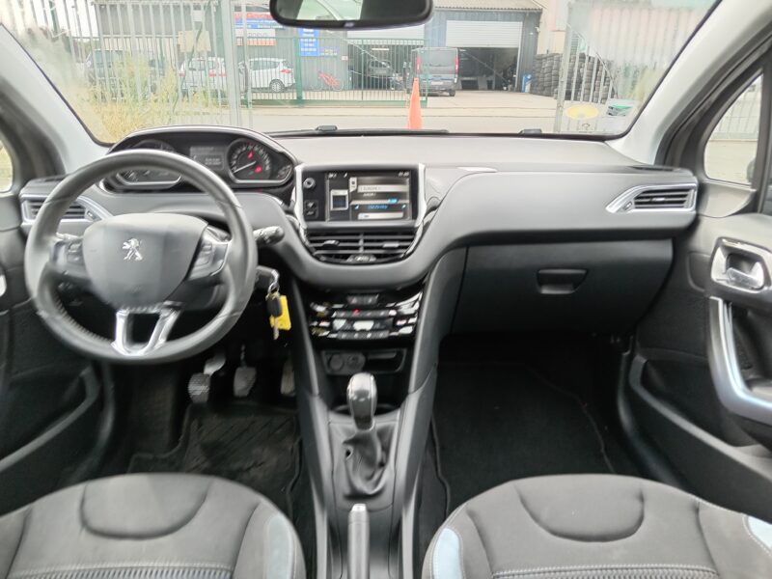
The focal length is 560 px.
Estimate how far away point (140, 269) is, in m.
0.826
